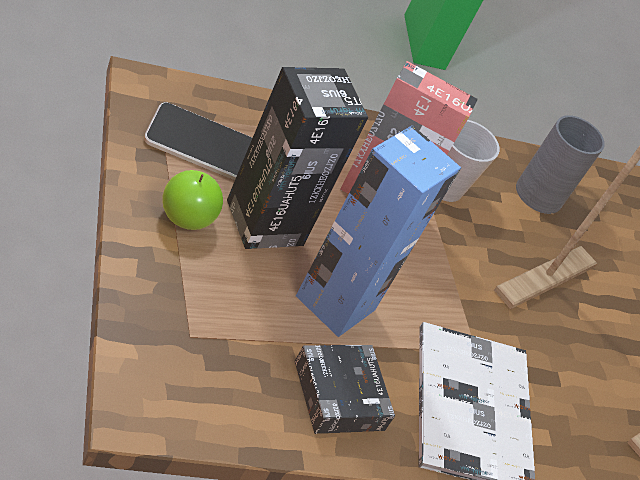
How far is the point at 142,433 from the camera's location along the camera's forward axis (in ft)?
3.646

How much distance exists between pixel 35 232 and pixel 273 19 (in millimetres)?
995

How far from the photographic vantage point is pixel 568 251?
1.391 meters

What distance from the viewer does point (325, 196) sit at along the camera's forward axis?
1274mm

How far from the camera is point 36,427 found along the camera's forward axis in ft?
6.813

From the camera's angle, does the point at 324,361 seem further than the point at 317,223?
No

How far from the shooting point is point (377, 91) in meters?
3.010

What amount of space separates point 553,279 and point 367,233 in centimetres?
34.4

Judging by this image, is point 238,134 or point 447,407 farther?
point 238,134

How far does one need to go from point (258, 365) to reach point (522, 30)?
94.92 inches

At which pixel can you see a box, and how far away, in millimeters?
[295, 156], 1204 millimeters

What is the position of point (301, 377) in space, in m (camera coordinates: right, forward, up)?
(-0.019, 1.208, -0.138)

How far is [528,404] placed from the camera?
1.281 m

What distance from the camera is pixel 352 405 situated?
1177 mm

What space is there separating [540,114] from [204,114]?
6.262 ft

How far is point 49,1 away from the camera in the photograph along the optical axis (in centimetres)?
281.4

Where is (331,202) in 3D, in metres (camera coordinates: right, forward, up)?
(0.013, 1.396, 0.044)

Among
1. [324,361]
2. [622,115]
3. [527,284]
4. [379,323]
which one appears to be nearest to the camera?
[324,361]
